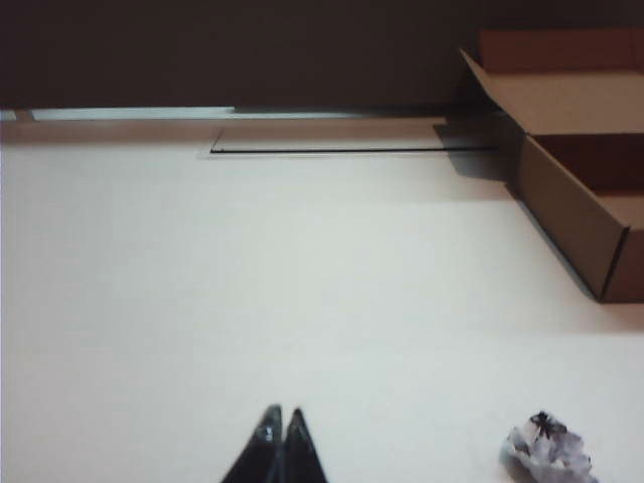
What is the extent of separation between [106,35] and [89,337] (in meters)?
0.492

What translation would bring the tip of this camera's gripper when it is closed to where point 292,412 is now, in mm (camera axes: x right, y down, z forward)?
(-13, 60, 169)

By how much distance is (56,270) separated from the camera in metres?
0.386

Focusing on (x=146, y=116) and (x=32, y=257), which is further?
(x=146, y=116)

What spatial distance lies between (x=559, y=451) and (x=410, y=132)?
0.496 m

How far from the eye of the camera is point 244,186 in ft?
1.679

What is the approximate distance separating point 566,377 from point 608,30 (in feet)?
1.733

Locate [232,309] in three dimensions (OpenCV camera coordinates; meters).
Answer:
(-0.073, 0.050, 0.340)

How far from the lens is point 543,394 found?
270mm

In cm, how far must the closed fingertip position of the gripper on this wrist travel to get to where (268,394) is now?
18.9

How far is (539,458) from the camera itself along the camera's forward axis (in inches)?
8.66

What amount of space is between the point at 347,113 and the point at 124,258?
41.6cm

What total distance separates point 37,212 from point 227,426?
0.351 m

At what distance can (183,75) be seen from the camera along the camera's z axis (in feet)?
2.175

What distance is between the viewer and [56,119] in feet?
2.332

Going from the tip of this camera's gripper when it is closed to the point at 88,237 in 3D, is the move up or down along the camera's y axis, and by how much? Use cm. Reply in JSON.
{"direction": "up", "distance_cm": 4.2}

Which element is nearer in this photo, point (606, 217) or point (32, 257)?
point (606, 217)

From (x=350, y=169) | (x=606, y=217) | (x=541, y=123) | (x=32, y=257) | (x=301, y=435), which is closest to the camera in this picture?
(x=301, y=435)

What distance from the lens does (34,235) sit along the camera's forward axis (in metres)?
0.433

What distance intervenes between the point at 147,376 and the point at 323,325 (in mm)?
118

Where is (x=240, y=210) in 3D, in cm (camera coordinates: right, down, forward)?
(-9.2, -3.3, 46.7)

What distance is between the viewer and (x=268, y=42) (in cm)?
63.5

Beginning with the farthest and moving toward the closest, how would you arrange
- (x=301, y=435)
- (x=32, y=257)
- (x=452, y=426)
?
1. (x=32, y=257)
2. (x=452, y=426)
3. (x=301, y=435)

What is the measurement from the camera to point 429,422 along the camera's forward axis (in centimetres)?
25.6

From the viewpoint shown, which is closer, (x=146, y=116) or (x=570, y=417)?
(x=570, y=417)

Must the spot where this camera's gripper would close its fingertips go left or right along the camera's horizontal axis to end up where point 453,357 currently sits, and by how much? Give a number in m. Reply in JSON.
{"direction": "right", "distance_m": 0.089}

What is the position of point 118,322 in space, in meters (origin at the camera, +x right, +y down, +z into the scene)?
(-0.153, 0.057, 0.331)
